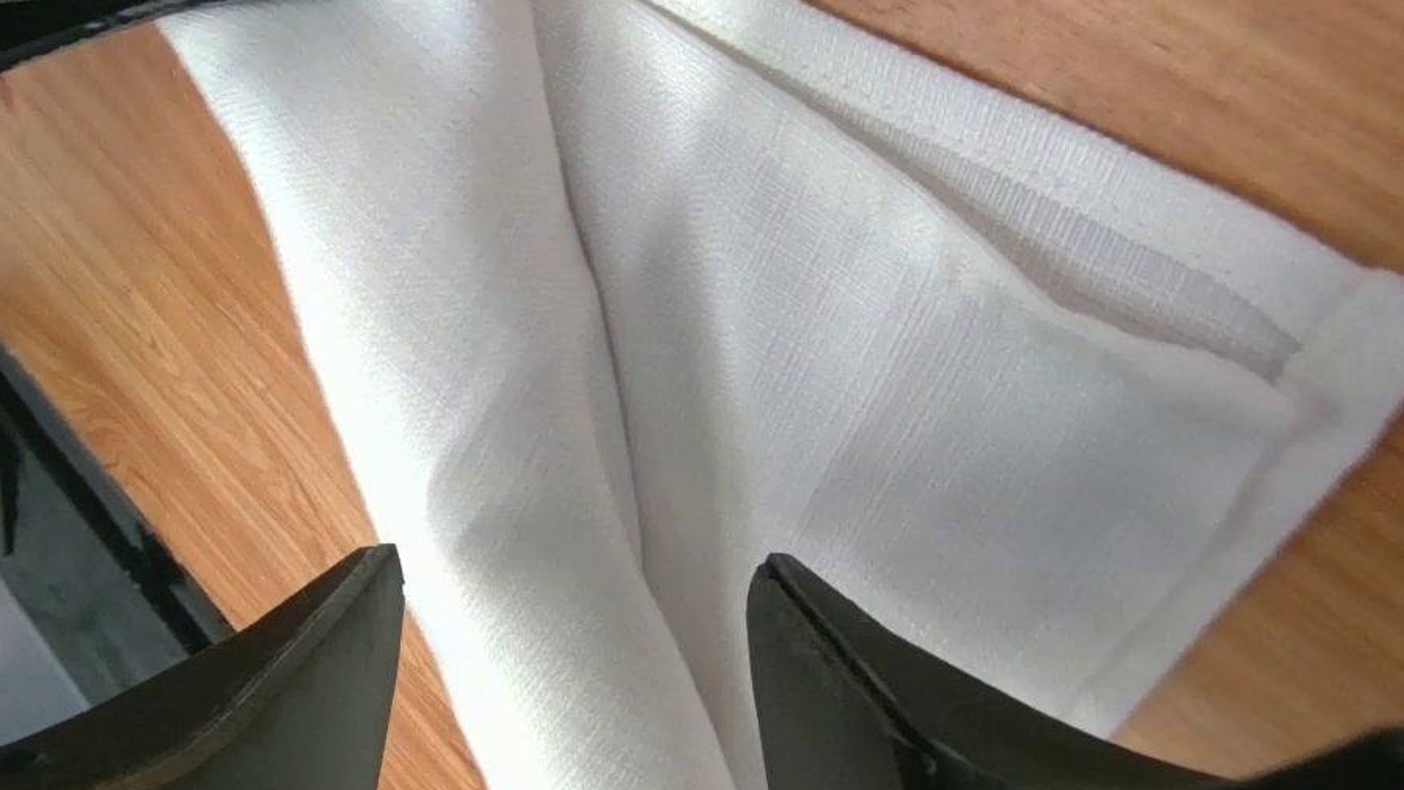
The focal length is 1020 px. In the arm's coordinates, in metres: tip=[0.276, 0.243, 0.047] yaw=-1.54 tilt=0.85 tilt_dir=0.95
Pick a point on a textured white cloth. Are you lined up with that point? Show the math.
Textured white cloth: at (749, 297)
Where the gripper would land if lowered straight down: (717, 487)
Offset right in the picture: about 0.005 m
Offset up in the picture: about 0.034 m
Picture right, in the arm's axes = (cos(yaw), sin(yaw)) = (cos(-1.54), sin(-1.54)) = (0.031, -1.000)
Picture up, in the arm's axes = (-sin(yaw), cos(yaw)) = (1.000, 0.031)
Move = offset right * picture right + offset up * picture up = 0.005 * (0.031, -1.000) + 0.034 * (1.000, 0.031) = (0.034, -0.004) m
Goal = tip + move = (0.276, 0.243) + (0.034, -0.004) = (0.310, 0.239) m
Length of the move = sqrt(0.034^2 + (-0.004)^2) = 0.034 m
Lined up (within 0.02 m)? 0.034 >= 0.02, so no
